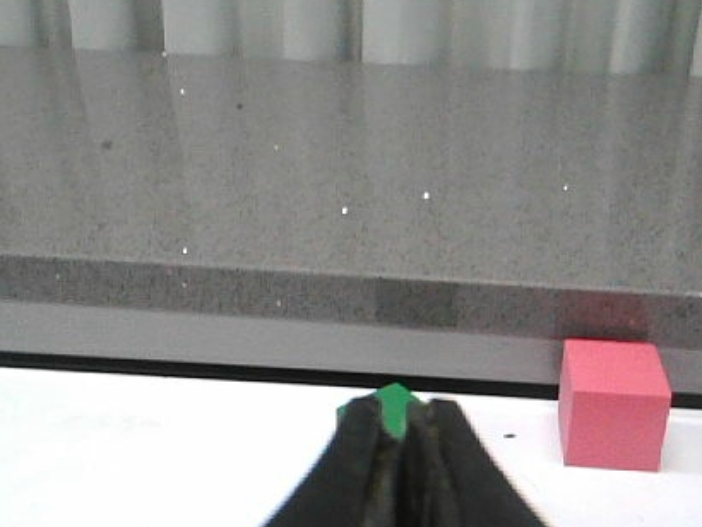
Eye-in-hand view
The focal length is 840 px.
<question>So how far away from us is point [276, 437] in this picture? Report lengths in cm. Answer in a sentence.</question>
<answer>It's 57.2 cm away.</answer>
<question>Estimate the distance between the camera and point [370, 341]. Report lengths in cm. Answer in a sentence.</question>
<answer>It's about 60.4 cm away.</answer>
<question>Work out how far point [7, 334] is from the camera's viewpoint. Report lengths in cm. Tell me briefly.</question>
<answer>Roughly 65.2 cm from the viewpoint.</answer>
